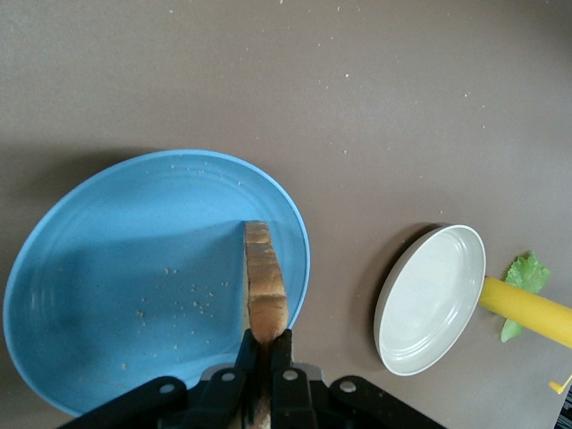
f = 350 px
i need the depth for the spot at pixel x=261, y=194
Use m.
~0.260 meters
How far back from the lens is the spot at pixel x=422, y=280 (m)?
~0.424 meters
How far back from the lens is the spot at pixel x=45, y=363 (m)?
~0.211 meters
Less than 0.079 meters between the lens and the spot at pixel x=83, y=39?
no
